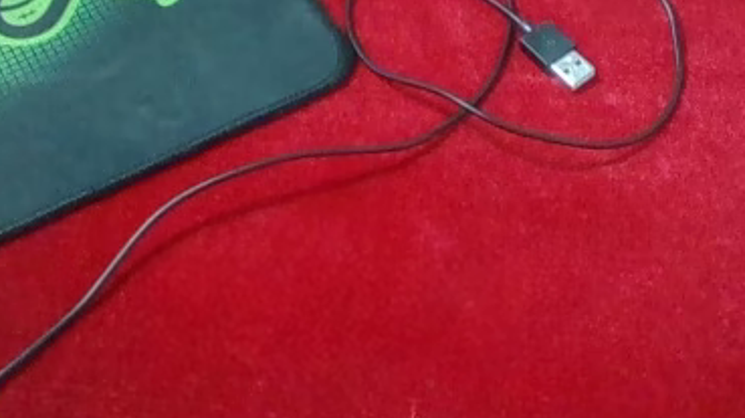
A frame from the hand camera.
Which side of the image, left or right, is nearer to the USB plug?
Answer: right
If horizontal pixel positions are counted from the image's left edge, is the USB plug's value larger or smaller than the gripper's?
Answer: larger
